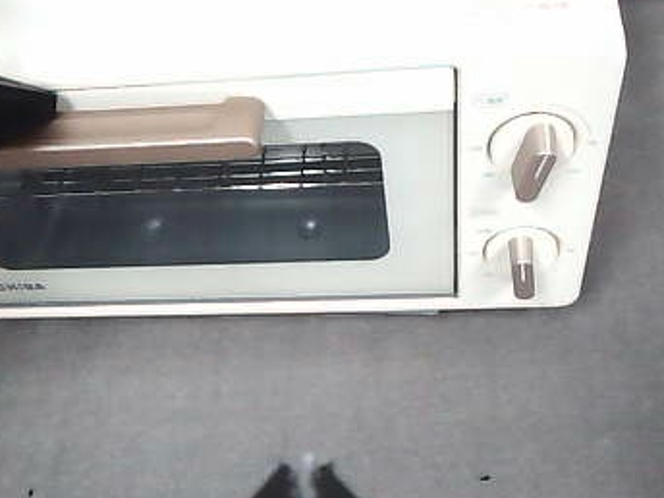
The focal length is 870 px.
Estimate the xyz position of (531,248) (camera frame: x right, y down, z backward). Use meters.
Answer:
(0.099, 0.000, -0.435)

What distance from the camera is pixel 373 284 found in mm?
475

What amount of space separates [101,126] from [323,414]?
20.7 centimetres

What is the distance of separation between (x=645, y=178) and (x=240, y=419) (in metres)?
0.30

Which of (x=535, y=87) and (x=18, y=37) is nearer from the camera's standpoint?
(x=535, y=87)

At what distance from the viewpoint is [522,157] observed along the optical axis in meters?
0.38

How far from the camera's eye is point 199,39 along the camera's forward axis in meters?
0.37

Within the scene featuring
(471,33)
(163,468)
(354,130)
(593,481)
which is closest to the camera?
(471,33)

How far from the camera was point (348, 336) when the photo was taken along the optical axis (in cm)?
51.3

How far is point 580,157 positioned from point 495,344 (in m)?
0.15

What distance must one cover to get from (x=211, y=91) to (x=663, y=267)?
300mm

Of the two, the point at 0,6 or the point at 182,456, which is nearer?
the point at 0,6

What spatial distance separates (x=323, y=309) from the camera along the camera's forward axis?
0.49 m

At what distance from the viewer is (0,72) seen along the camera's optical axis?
0.38m

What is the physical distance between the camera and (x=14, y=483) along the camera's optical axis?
0.47m

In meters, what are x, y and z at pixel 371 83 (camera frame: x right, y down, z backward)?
(0.016, -0.066, -0.358)

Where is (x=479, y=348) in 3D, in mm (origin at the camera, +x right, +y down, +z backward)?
(85, 57, -499)

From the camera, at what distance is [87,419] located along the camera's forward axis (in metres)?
0.49

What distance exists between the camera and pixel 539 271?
0.45m

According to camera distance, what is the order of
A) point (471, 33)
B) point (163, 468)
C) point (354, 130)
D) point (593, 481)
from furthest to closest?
1. point (163, 468)
2. point (593, 481)
3. point (354, 130)
4. point (471, 33)

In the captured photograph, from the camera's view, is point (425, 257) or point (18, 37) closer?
point (18, 37)

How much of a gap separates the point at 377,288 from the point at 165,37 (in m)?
0.18

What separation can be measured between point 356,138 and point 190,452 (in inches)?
8.12
